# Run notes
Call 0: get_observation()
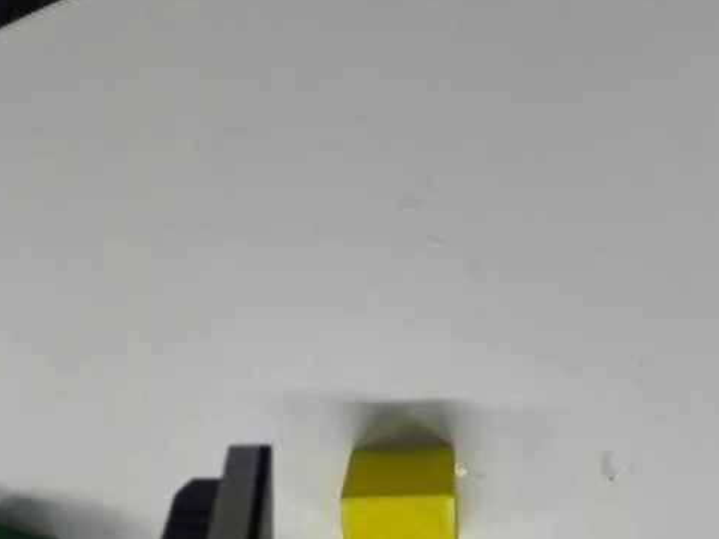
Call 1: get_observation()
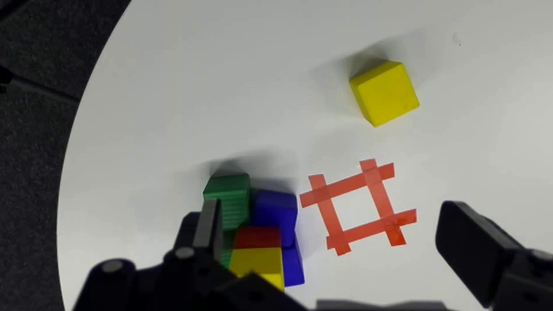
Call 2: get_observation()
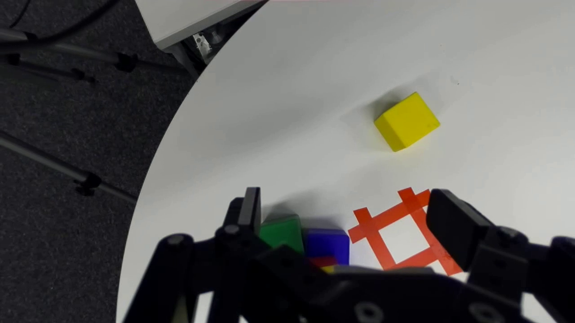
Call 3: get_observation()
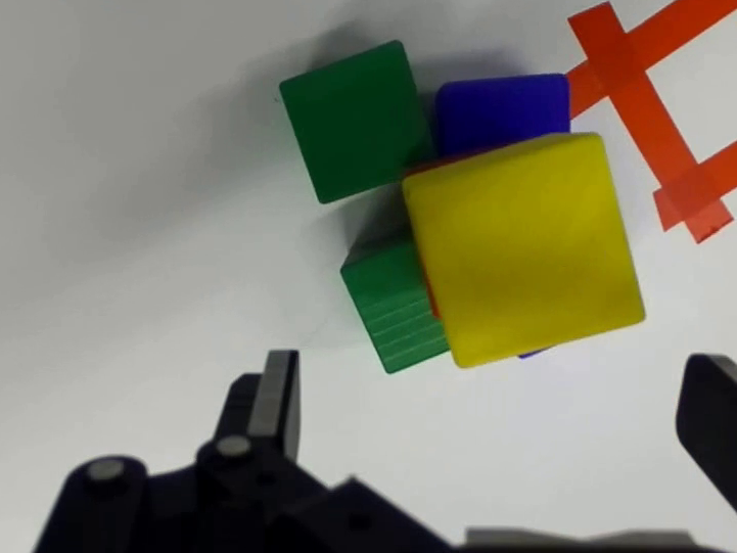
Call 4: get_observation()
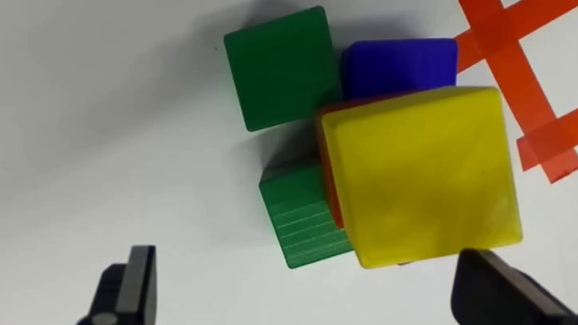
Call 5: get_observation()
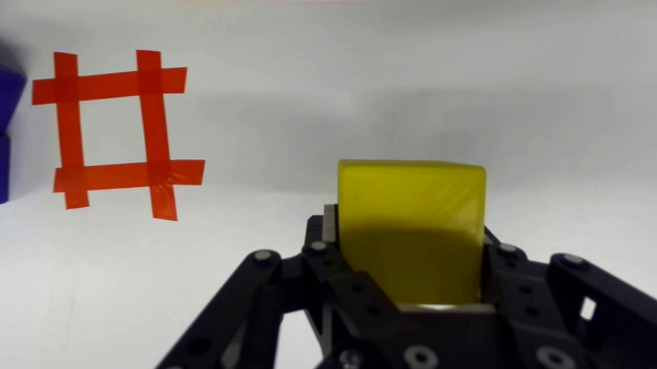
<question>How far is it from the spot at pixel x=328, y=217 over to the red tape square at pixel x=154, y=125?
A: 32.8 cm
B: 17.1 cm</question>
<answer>B</answer>
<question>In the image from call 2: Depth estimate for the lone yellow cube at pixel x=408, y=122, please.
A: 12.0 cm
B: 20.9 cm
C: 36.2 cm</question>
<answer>C</answer>
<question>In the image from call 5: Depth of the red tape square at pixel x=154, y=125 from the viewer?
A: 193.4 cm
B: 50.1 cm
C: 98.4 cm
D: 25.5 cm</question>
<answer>D</answer>
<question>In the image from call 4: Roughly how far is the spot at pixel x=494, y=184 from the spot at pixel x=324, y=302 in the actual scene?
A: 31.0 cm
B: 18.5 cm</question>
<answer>B</answer>
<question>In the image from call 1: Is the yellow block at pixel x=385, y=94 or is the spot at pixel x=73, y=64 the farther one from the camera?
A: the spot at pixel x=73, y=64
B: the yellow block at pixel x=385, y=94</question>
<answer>A</answer>
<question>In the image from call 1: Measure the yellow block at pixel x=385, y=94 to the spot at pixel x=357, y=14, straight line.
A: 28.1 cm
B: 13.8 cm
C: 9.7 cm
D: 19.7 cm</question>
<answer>C</answer>
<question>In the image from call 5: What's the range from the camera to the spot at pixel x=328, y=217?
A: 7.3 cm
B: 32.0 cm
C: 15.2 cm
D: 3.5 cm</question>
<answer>C</answer>
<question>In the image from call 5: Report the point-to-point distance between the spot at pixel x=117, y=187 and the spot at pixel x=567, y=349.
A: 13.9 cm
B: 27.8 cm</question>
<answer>B</answer>
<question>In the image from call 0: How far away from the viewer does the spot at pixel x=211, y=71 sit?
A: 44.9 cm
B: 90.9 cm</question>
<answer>A</answer>
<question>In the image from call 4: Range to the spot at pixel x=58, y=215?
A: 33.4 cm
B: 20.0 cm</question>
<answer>A</answer>
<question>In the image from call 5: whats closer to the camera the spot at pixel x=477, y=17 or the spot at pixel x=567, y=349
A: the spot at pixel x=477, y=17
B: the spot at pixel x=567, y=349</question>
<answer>B</answer>
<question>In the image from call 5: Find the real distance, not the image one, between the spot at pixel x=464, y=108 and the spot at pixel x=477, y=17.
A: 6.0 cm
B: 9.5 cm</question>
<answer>A</answer>
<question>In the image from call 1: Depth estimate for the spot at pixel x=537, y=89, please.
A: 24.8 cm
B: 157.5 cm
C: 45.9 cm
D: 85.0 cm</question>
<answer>C</answer>
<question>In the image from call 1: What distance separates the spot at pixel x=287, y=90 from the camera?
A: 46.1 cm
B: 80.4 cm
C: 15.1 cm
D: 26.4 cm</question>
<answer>A</answer>
